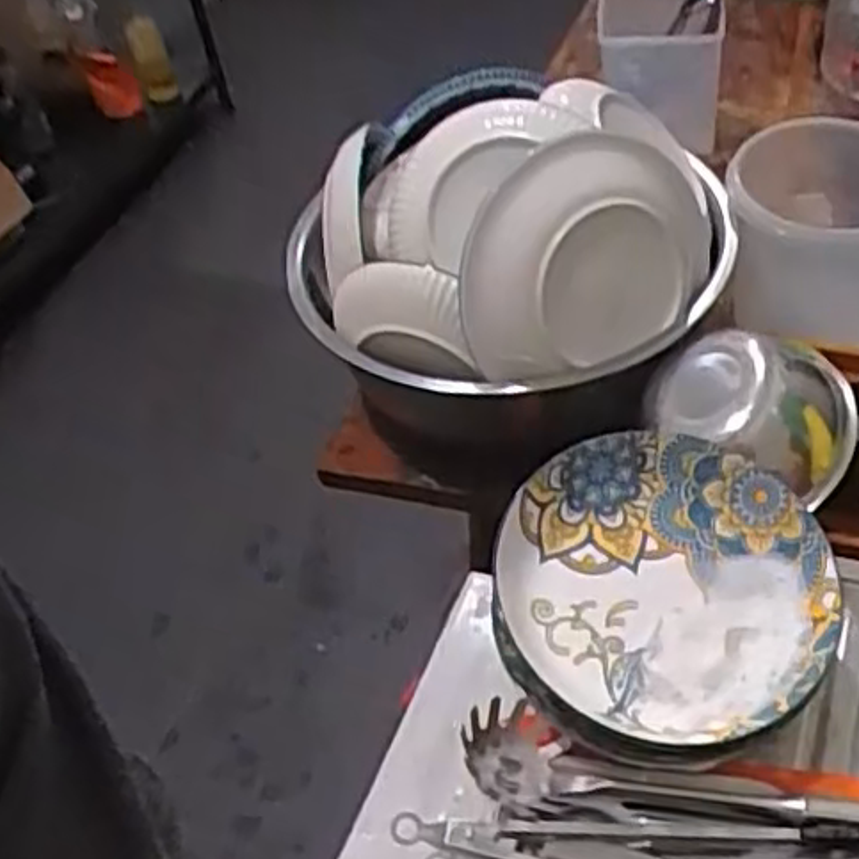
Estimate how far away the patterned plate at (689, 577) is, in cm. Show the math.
Endpoints: (491, 603), (843, 603)
Physical span ≈ 23.1 cm
Span in pixels = 843 - 491 = 352 px
Focal length ≈ 1090 px
Distance from the camera = focal length * physical span / span in pixels = 1090 * 23.1 / 352 = 71.5 cm
